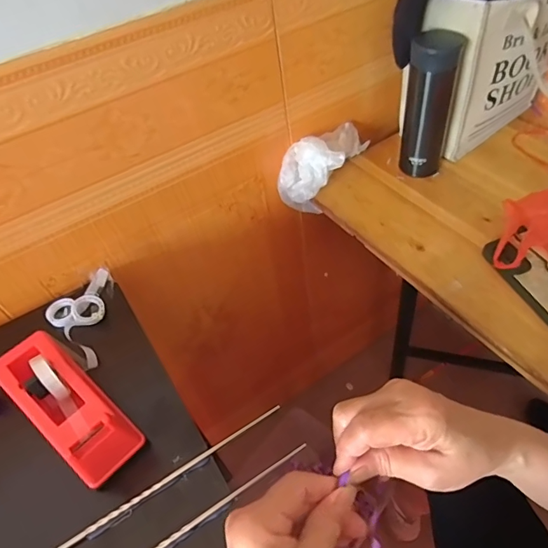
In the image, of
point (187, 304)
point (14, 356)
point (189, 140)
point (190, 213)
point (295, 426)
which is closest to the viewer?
point (14, 356)

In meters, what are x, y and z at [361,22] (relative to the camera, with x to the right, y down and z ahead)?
(0.129, -0.366, 0.646)

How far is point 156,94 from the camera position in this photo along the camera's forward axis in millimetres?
534

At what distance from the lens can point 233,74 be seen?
57.2 centimetres

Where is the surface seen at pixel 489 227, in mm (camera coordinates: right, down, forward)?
(300, -65, 586)

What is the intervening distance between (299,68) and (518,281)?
40.9cm

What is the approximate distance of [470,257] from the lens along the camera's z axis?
1.843 ft

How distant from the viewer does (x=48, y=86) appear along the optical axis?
47.2 centimetres

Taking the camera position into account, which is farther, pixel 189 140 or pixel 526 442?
pixel 189 140

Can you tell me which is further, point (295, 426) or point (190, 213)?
point (295, 426)

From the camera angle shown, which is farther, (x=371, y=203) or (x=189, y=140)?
(x=371, y=203)

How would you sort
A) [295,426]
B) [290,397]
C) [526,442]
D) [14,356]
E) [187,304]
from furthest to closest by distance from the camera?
[290,397] → [295,426] → [187,304] → [14,356] → [526,442]

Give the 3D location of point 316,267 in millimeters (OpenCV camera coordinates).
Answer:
(95, -12, 949)

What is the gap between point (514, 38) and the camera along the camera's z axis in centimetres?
58.0

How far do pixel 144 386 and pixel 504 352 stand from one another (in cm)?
40.4

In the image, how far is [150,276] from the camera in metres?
0.68

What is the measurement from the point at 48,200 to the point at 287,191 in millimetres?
330

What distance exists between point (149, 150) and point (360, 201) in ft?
1.00

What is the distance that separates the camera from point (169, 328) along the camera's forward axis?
0.78m

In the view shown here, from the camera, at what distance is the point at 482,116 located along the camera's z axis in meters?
0.66

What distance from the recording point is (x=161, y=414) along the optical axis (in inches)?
18.16

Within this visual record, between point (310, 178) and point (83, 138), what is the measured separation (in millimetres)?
306

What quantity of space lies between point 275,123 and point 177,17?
19.7 cm
